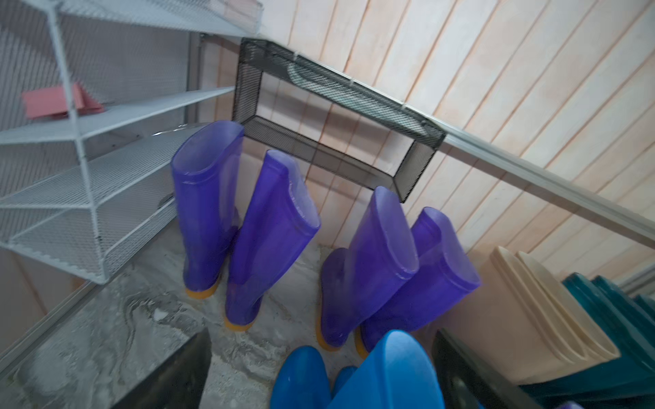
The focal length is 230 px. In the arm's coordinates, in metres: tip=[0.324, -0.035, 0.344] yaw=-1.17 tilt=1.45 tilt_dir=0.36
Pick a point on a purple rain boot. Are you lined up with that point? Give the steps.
Purple rain boot: at (365, 271)
Going straight down, the gripper lands: below the picture
Error right in the picture: about 0.106 m
Error up in the picture: about 0.164 m
Picture right, in the arm's axes = (cos(yaw), sin(yaw)) = (cos(-1.17), sin(-1.17)) = (0.390, -0.921)
Picture up, in the arm's axes = (-sin(yaw), cos(yaw)) = (0.921, 0.390)
Move = error right * picture right + error up * picture up = 0.106 * (0.390, -0.921) + 0.164 * (0.921, 0.390) = (0.192, -0.034) m
New position = tip + move = (0.324, -0.035) + (0.192, -0.034) = (0.516, -0.069) m
Length of the move = sqrt(0.192^2 + (-0.034)^2) = 0.195 m
Lined up (within 0.02 m)? 0.195 >= 0.02, so no
